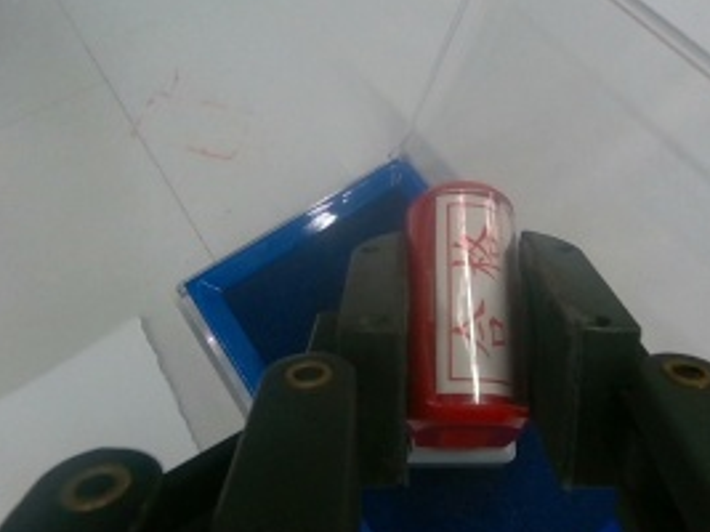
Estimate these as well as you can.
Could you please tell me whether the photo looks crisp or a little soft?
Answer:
The photo looks a little soft and grainy.
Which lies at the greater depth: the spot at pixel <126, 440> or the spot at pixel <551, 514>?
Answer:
The spot at pixel <126, 440>
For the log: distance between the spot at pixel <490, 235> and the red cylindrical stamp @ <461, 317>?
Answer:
1.5 cm
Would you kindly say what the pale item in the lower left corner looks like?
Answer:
It looks like a piece of white paper.
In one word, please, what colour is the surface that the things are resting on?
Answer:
White
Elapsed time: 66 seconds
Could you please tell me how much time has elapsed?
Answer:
66 seconds
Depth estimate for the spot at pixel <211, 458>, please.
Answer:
7.2 cm
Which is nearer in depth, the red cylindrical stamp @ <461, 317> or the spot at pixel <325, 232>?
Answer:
The red cylindrical stamp @ <461, 317>
